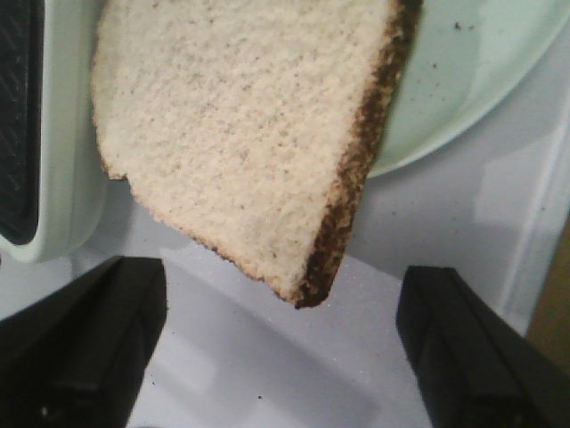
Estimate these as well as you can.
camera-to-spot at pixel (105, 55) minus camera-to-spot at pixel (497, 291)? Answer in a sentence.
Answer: The extra depth of the spot at pixel (105, 55) over the spot at pixel (497, 291) is 47 millimeters.
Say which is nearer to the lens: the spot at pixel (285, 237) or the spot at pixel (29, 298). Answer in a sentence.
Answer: Of the two, the spot at pixel (285, 237) and the spot at pixel (29, 298), the one nearest the camera is the spot at pixel (285, 237).
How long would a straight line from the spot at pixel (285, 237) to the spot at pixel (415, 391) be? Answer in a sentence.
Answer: In the real scene, the spot at pixel (285, 237) and the spot at pixel (415, 391) are separated by 83 millimeters, point to point.
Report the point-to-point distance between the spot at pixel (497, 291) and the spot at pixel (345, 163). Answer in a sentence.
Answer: Between the spot at pixel (497, 291) and the spot at pixel (345, 163), the distance is 69 millimeters.
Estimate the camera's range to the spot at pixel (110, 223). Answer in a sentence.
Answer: The spot at pixel (110, 223) has a depth from the camera of 272 millimeters.
